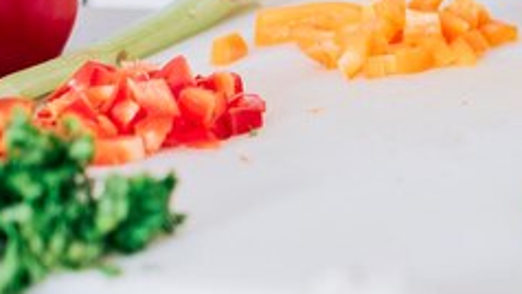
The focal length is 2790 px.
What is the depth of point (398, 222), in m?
0.930
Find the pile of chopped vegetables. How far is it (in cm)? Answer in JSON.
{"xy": [387, 31], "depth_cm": 110.9}
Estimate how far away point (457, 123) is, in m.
1.028
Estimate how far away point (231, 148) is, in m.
1.011
